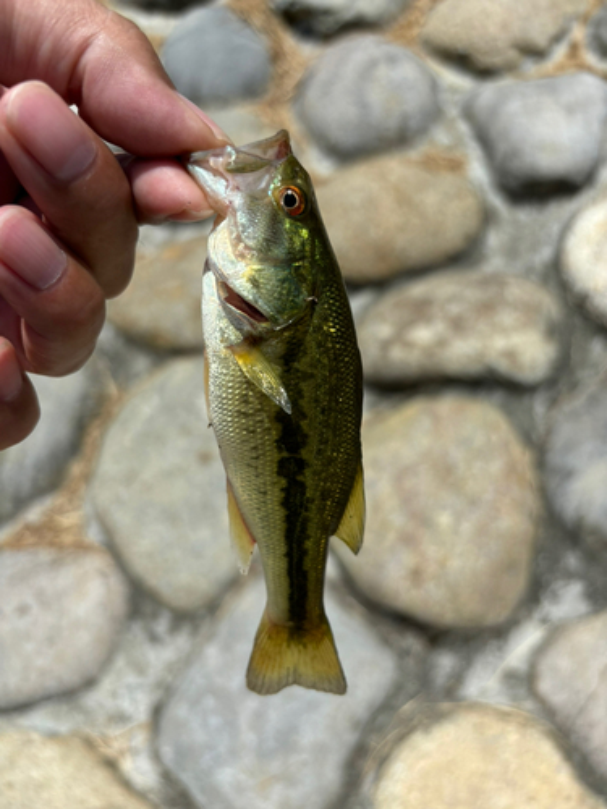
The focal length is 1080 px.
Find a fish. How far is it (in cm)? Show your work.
Pixel: (284, 398)
Opposite edges: (259, 141), (308, 685)
Apparent size = sqrt((308 - 259)^2 + (685 - 141)^2) = 546 px
True size: about 13.7 cm
Depth = focal length * true size / apparent size = 1080 * 13.7 / 546 = 27.1 cm
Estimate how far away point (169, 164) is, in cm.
29.3
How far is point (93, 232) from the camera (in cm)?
29.5
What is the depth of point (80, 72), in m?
0.297
